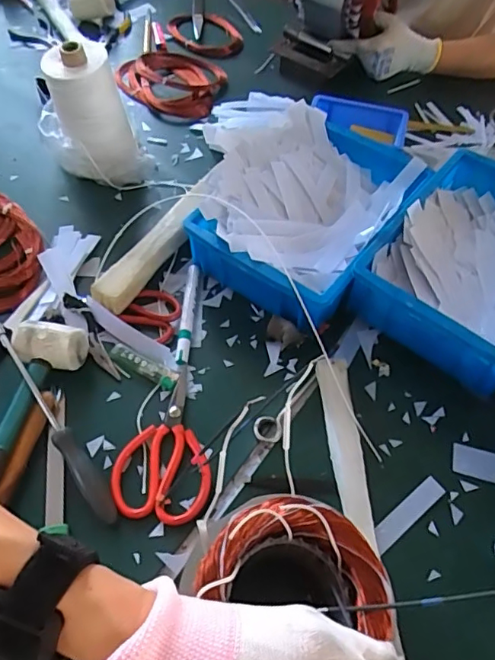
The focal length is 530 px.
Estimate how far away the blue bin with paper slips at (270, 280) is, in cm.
67.5
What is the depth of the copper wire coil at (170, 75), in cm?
90.3
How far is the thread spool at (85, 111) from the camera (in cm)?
71.4
